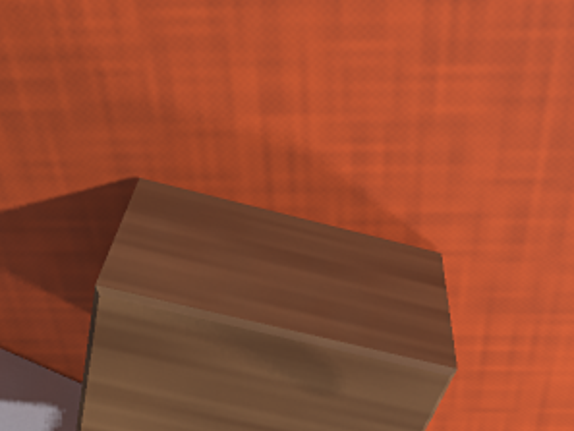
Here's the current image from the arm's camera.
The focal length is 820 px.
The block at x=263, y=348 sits 14.5 cm from the camera.
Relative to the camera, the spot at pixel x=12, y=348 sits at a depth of 20.2 cm.
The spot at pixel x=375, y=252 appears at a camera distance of 17.1 cm.
